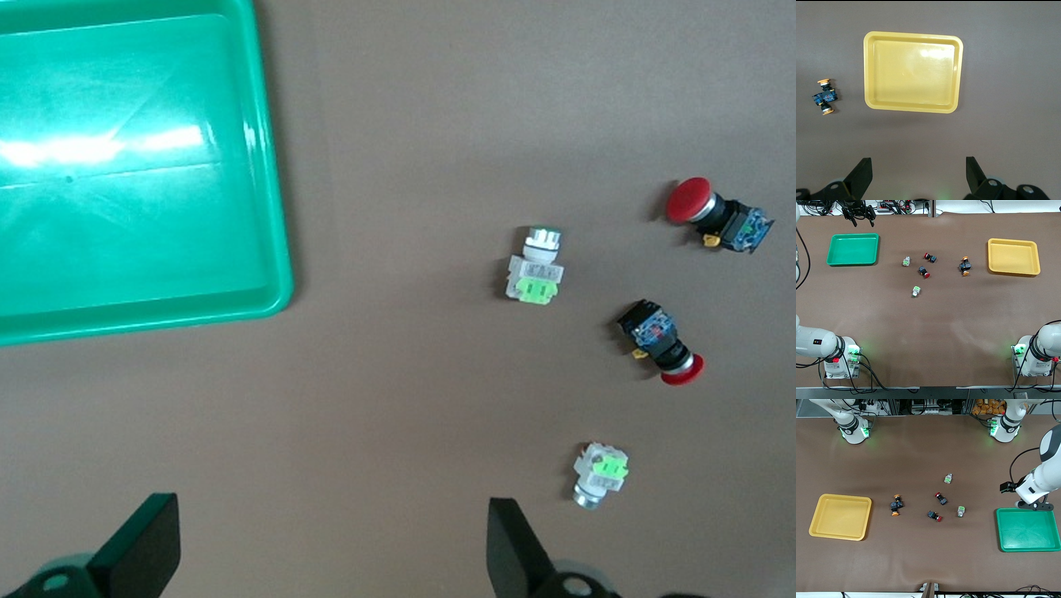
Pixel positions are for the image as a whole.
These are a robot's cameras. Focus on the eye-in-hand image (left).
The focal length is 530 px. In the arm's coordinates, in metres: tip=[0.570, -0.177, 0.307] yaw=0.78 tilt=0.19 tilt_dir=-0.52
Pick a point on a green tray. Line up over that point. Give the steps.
Green tray: pixel (94, 296)
Going straight down, the gripper lands at: (336, 304)
Offset right in the image: about -0.209 m
Offset up in the image: about 0.014 m
Image right, in the arm's axes = (cos(yaw), sin(yaw)) = (cos(0.78), sin(0.78)) = (0.711, 0.703)
Image up, in the arm's axes = (-sin(yaw), cos(yaw)) = (-0.703, 0.711)
Move = offset right * image right + offset up * image up = -0.209 * (0.711, 0.703) + 0.014 * (-0.703, 0.711) = (-0.158, -0.137) m
Goal = tip + move = (0.570, -0.177) + (-0.158, -0.137) = (0.412, -0.314) m
Distance to move = sqrt((-0.158)^2 + (-0.137)^2) = 0.209 m
Already lined up (within 0.02 m)? 0.209 >= 0.02, so no
